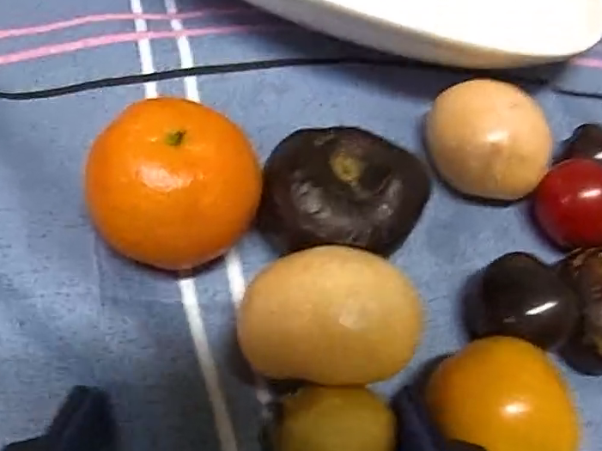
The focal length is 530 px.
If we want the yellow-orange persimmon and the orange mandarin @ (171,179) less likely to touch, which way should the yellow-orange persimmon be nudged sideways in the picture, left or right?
Right.
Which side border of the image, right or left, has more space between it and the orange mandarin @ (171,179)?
Right.
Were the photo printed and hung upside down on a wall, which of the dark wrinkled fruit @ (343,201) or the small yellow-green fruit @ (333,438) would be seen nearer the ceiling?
The small yellow-green fruit.
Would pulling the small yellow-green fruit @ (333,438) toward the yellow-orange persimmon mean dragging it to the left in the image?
No.
